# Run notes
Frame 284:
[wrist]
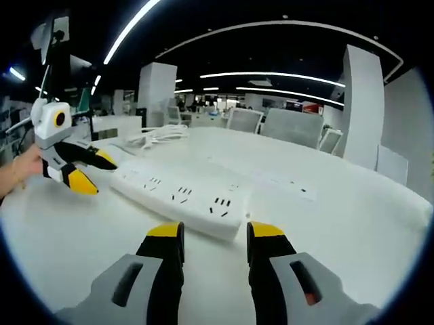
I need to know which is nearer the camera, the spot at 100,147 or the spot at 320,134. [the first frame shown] spot at 100,147
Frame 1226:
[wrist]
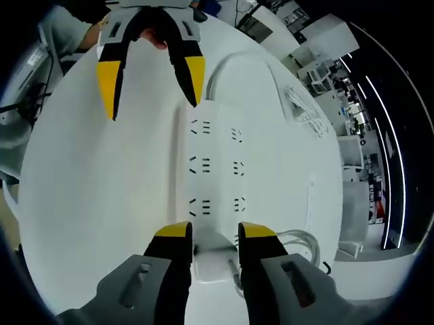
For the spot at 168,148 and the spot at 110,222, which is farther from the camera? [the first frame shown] spot at 168,148
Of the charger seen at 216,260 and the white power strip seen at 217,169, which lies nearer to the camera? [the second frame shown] charger
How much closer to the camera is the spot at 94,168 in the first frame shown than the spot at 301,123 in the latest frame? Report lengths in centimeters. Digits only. 13.9
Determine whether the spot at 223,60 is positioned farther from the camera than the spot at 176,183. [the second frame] yes
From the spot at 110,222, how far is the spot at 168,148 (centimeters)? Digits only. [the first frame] 32.9
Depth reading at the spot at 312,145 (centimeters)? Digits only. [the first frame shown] 79.6
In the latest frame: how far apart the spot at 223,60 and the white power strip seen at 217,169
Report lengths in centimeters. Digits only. 25.9
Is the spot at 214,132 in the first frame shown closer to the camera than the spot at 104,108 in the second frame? no
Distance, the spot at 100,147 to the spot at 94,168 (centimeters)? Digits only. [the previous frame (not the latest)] 21.5
